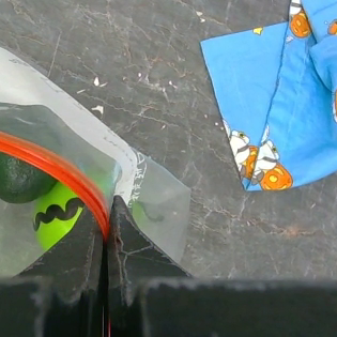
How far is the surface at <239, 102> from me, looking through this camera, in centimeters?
42.5 cm
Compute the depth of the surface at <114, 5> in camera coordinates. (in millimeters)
381 mm
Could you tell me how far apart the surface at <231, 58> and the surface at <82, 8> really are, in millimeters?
154 mm
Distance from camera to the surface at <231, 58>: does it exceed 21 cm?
yes
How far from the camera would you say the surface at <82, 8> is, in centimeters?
36.9 cm
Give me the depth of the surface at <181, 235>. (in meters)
0.395 m
